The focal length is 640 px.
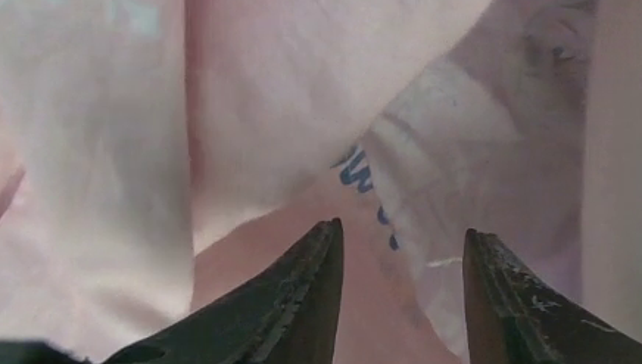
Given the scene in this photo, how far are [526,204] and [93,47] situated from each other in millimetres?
117

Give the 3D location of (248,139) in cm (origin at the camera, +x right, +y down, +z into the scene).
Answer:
(-1.7, -1.0, 15.6)

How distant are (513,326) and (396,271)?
0.342 ft

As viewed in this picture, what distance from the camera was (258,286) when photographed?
0.11 metres

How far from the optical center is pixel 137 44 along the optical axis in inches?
5.71

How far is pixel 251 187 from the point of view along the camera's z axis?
162 mm

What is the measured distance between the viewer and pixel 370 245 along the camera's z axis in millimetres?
189

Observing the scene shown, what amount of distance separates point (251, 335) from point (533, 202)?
0.11 m

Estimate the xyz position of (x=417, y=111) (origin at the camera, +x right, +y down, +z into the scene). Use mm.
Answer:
(28, -20, 176)

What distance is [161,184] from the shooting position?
0.16 m

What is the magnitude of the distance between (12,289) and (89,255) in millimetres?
32

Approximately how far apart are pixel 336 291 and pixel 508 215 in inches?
2.62

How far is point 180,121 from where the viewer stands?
0.502 ft

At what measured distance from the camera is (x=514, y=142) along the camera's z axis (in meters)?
0.17

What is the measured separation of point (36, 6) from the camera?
0.14 metres

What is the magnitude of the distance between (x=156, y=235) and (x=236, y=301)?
0.07 metres

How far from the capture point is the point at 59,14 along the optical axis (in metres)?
0.14

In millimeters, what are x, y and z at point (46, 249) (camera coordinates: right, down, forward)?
(-74, 18, 185)
